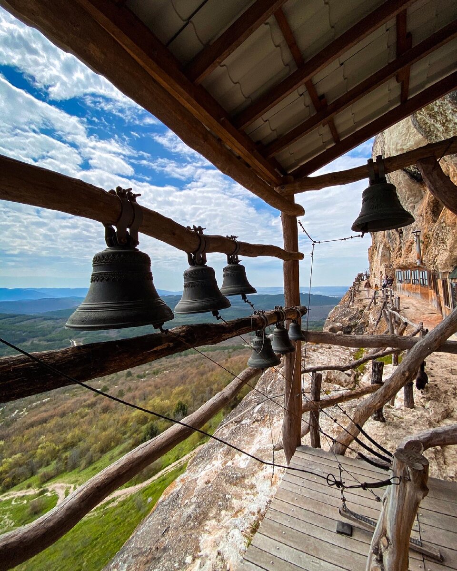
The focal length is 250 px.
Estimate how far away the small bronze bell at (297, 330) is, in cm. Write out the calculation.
Edges: (293, 320), (300, 341)
True span ≈ 32.3 cm
Apparent span = sqrt((300 - 293)^2 + (341 - 320)^2) = 22 px
Distance from the camera = focal length * true span / apparent span = 250 * 32.3 / 22 = 367.0 cm
